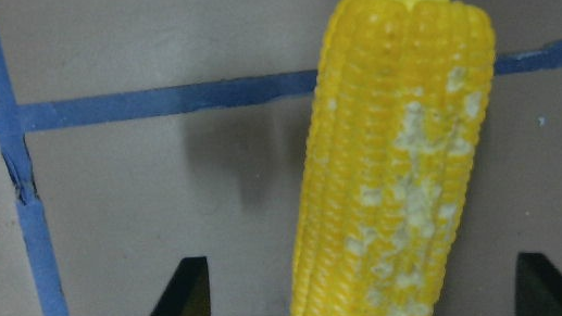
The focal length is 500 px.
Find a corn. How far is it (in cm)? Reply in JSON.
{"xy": [409, 52], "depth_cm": 13.3}
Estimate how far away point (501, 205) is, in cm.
19.3
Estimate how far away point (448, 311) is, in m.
0.20
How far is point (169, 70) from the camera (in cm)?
17.9
